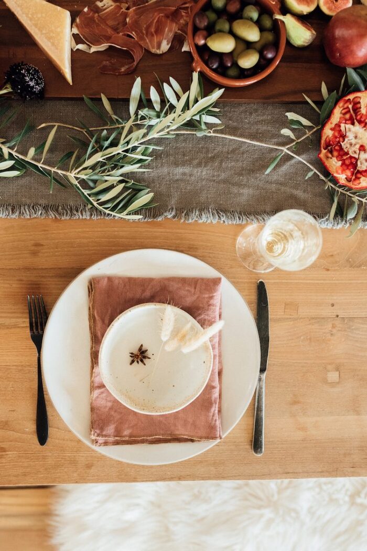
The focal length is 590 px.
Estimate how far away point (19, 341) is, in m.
0.779
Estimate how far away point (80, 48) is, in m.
0.781
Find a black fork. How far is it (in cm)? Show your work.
Location: (37, 339)
Edge pixels: (36, 295), (43, 444)
Size in the image = √((43 − 36)² + (444 − 295)²) = 149 px
Real size ≈ 19.4 cm
Depth = focal length × real size / size in the image = 590 × 19.4 / 149 = 76.8 cm
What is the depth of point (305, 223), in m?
0.767
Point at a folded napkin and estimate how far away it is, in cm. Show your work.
Location: (111, 409)
Edge pixels: (153, 278), (153, 442)
Size in the image = 442 − 278 = 164 px
Real size ≈ 21.1 cm
Depth = focal length × real size / size in the image = 590 × 21.1 / 164 = 75.9 cm
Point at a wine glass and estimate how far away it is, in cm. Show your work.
Location: (280, 243)
Edge pixels: (237, 254), (320, 233)
Size in the image = √((320 − 237)² + (254 − 233)²) = 86 px
Real size ≈ 11.2 cm
Depth = focal length × real size / size in the image = 590 × 11.2 / 86 = 76.8 cm
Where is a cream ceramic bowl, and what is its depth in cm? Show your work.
Location: (167, 365)
Edge pixels: (110, 326), (193, 398)
Size in the image = √((193 − 110)² + (398 − 326)²) = 110 px
Real size ≈ 14.2 cm
Depth = focal length × real size / size in the image = 590 × 14.2 / 110 = 76.2 cm
